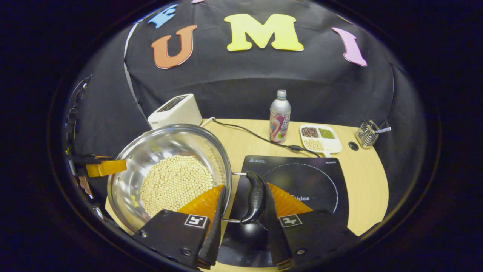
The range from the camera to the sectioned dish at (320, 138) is 40 cm.
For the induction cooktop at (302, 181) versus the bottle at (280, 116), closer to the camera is the induction cooktop.
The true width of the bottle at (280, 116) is 6 cm.
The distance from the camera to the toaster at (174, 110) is 36 cm.
